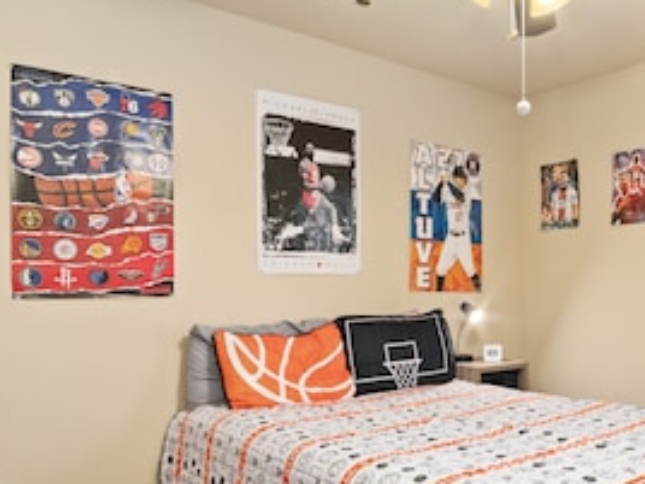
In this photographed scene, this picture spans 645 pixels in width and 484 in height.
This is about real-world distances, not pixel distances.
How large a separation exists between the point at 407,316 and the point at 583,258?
1251mm

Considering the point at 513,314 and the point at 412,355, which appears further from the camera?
the point at 513,314

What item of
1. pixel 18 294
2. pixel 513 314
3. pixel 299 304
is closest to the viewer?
pixel 18 294

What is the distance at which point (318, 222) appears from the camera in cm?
351

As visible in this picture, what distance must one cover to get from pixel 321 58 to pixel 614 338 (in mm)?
2288

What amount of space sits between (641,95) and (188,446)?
297 centimetres

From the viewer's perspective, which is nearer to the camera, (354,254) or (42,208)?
(42,208)

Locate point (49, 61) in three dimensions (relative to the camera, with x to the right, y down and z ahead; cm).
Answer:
(-102, -70, 295)

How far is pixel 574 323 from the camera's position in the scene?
12.5ft

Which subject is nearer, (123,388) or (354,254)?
(123,388)

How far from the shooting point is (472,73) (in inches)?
153

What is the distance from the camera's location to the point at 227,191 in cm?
328

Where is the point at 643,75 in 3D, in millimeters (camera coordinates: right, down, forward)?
(1844, -958, 3443)

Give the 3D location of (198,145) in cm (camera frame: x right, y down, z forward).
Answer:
(-52, -43, 322)

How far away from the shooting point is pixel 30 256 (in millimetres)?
2841

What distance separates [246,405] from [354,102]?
5.77 feet

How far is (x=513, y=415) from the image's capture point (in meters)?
2.35

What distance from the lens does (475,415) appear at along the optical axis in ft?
7.86

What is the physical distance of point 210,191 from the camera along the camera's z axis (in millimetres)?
3235

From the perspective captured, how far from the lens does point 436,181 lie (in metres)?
3.91

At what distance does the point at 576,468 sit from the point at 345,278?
205 cm

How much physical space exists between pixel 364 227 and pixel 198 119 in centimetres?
101

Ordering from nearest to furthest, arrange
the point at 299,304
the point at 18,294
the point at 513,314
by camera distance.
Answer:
the point at 18,294, the point at 299,304, the point at 513,314
